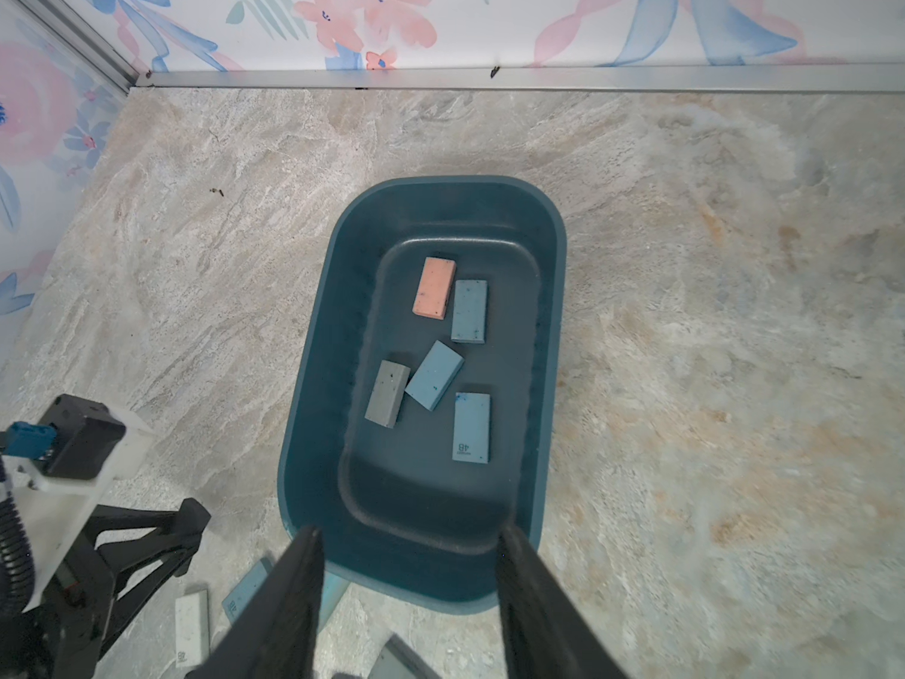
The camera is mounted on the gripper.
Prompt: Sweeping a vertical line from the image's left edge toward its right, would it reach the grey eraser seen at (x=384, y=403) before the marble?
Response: Yes.

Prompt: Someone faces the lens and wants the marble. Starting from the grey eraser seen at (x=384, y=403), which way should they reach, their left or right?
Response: Left.

